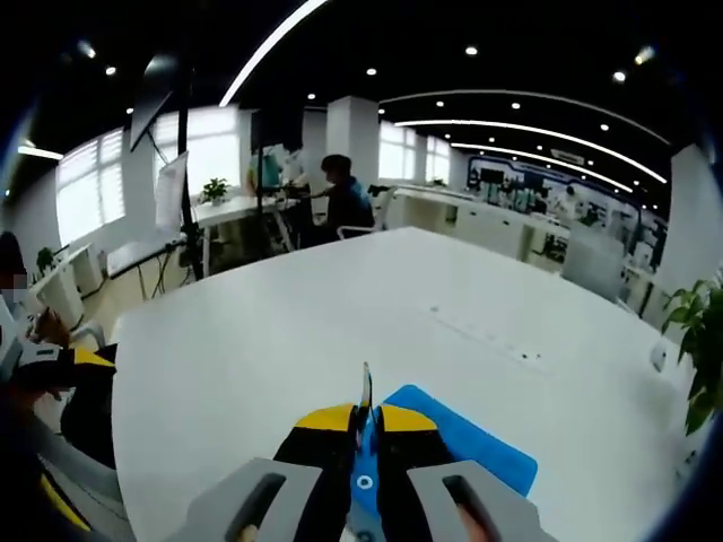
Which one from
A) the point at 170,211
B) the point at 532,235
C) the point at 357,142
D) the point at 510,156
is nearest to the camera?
the point at 170,211

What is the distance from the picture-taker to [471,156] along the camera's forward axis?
5122 millimetres

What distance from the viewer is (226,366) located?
298 millimetres

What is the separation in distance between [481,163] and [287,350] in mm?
6494

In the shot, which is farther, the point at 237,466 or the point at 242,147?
the point at 242,147

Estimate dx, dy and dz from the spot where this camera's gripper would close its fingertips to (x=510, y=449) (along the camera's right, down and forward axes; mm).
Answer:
(127, 85, 23)

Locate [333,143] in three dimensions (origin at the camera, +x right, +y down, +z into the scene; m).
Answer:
(-0.495, -2.313, 3.312)

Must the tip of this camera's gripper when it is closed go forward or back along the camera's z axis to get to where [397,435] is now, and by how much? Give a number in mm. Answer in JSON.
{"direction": "back", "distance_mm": 52}

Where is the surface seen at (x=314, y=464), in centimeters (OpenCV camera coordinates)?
(-1.5, 5.2, 5.5)

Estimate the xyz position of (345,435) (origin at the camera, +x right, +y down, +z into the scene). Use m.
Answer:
(-0.007, 0.050, 0.070)

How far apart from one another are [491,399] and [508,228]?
2.282m

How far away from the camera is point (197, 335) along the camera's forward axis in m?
0.347

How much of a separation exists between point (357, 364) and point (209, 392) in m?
0.216

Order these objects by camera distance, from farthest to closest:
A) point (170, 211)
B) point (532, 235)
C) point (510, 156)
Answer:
point (510, 156) → point (532, 235) → point (170, 211)

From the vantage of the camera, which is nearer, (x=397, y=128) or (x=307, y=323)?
(x=307, y=323)

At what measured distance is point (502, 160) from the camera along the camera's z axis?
454.5cm

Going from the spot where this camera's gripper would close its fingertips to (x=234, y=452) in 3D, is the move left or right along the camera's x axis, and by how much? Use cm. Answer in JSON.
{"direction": "left", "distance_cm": 14.5}

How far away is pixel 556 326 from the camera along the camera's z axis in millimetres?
401

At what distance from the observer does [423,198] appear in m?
2.796

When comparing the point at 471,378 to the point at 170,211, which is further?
the point at 170,211

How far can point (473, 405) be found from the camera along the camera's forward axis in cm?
25.7

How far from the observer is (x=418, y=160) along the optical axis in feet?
17.044

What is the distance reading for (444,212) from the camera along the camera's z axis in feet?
11.007

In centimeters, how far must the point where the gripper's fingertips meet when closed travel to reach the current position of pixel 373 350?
23.2

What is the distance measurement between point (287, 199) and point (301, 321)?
193.3 cm

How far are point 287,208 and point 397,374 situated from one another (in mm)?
2085

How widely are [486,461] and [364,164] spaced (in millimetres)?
4010
